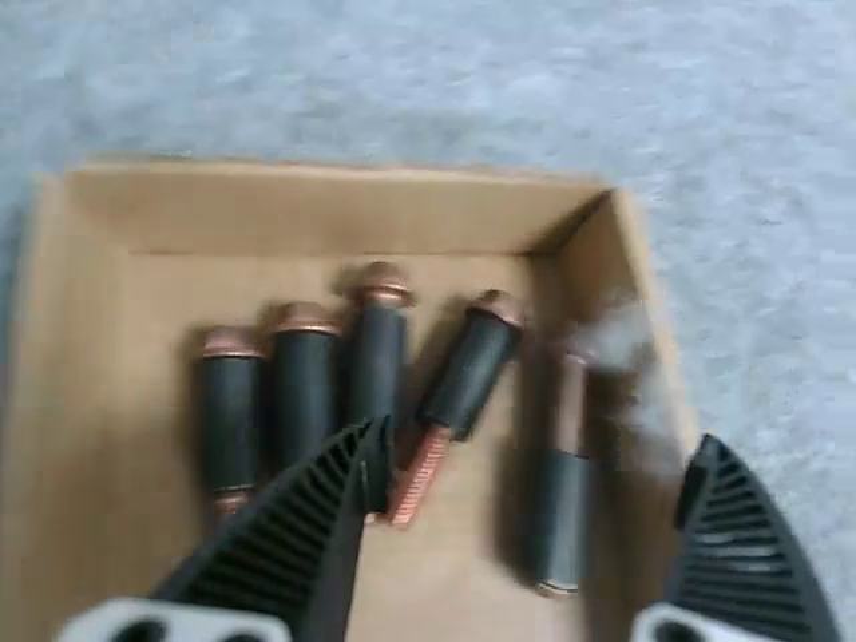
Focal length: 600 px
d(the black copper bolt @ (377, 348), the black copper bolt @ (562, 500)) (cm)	6.6
